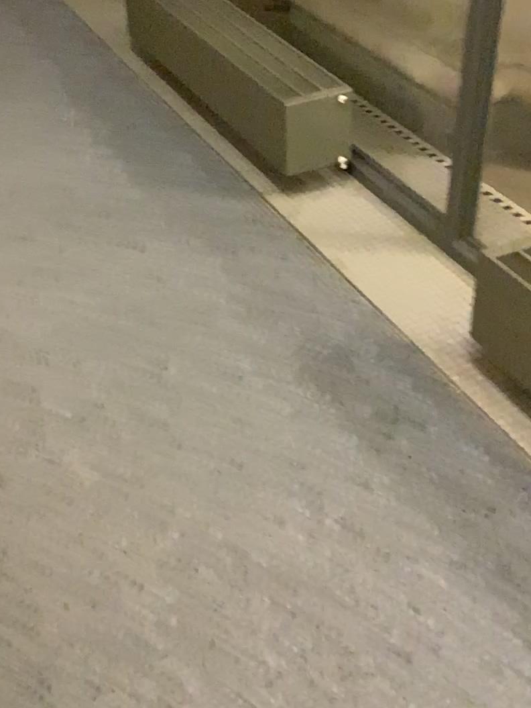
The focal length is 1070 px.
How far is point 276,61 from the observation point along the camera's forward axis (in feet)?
9.38

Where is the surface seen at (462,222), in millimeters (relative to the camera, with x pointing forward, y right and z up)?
(2638, 490, 328)

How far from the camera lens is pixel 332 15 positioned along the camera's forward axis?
338 cm

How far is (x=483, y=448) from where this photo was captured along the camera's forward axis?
2.04 metres

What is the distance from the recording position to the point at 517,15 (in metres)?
2.88

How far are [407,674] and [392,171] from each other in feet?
5.37

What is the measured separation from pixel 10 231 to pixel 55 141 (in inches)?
20.5

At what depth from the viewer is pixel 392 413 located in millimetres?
2126

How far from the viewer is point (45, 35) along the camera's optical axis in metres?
3.77

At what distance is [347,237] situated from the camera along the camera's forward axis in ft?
8.69

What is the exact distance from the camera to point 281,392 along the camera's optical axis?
218 cm

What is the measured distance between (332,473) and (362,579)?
0.82ft

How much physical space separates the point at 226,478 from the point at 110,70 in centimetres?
199

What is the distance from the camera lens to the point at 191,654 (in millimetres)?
1680

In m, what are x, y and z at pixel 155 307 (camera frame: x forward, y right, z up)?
(2.41, -0.25, 0.11)

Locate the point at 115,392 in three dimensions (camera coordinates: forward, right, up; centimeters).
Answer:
(218, -30, -8)
